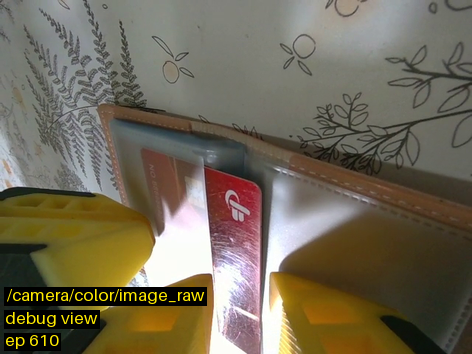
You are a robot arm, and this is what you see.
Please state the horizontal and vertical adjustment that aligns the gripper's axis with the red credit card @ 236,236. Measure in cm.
left by 0.2, then up by 1.3
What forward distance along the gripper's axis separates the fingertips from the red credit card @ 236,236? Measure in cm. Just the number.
1.0
